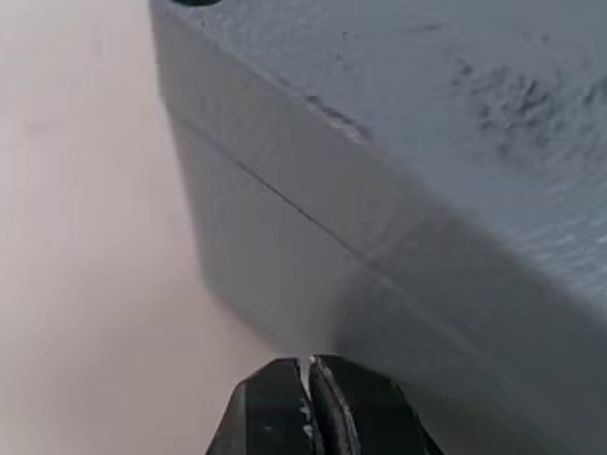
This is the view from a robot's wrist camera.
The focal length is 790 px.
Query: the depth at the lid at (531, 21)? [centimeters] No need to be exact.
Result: 8 centimeters
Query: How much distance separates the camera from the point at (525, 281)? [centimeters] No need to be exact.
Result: 7 centimeters
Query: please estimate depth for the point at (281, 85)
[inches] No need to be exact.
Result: 3 inches
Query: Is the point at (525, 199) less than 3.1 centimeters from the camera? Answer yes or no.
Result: no
